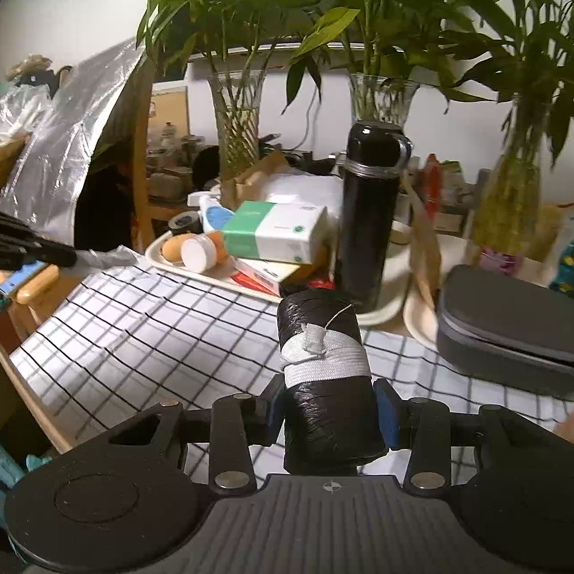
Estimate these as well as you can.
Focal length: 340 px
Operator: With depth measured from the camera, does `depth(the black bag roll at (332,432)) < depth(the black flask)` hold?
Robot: yes
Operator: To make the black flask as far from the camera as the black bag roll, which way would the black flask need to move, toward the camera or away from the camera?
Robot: toward the camera
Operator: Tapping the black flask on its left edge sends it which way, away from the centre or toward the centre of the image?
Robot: away from the centre
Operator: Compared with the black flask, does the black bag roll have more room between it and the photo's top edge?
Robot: yes
